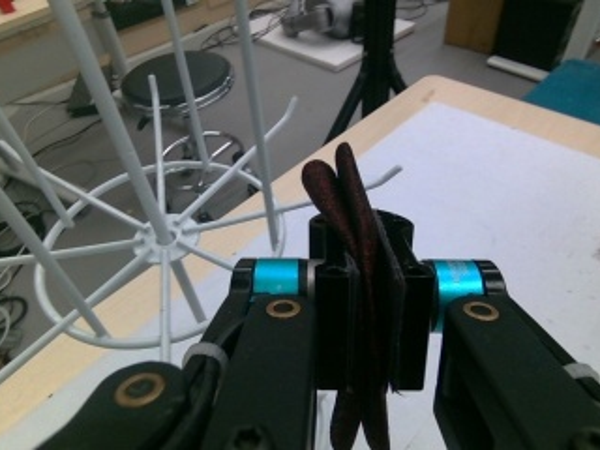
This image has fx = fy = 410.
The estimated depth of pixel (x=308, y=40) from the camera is 7.4 feet.
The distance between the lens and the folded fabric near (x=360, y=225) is 0.3 feet.
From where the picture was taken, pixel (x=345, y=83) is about 6.6 feet away.
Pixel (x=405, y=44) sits 7.4 feet from the camera.
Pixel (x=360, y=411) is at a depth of 0.3 feet.
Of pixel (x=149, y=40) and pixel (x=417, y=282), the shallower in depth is pixel (x=417, y=282).
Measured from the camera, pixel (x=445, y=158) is 1.7 feet away.
